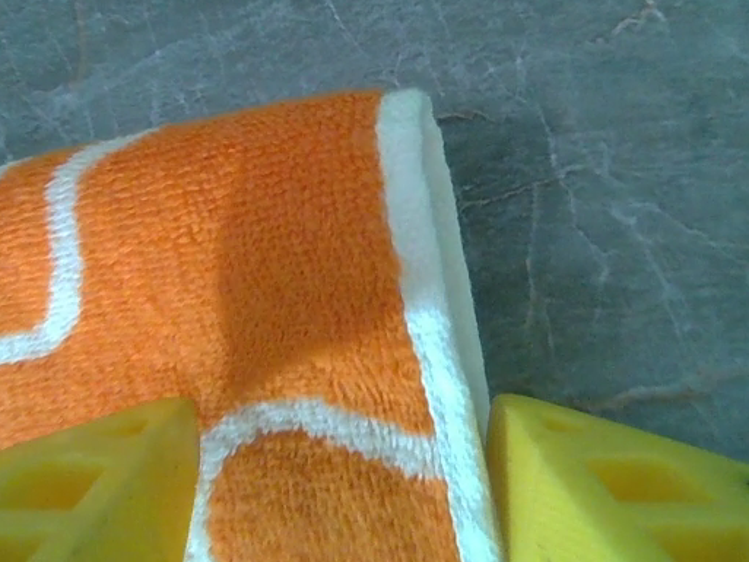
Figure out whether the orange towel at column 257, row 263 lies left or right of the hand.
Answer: left
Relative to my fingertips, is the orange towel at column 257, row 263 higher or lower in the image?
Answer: higher
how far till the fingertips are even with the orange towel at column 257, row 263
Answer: 8 mm
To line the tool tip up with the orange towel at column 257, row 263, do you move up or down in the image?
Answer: up
